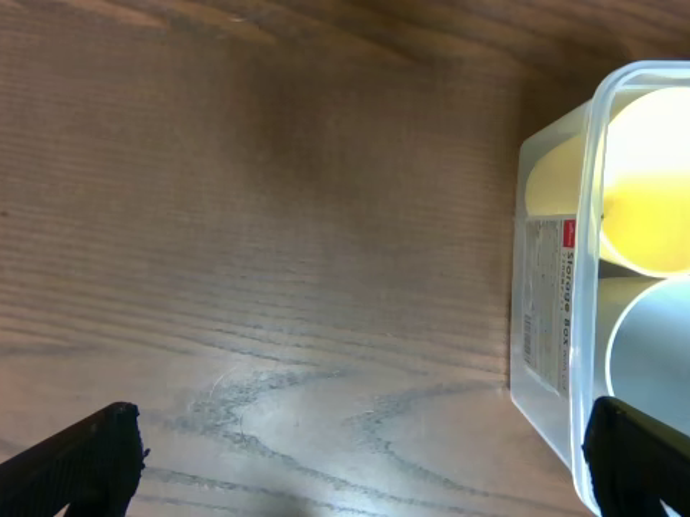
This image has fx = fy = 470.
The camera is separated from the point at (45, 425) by 26.6 centimeters.
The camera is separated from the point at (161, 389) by 26.9 centimeters.
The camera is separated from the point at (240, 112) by 26.1 centimeters.
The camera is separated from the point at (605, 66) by 27.2 centimeters.
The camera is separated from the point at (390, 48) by 26.4 centimeters.
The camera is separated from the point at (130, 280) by 26.4 centimeters.
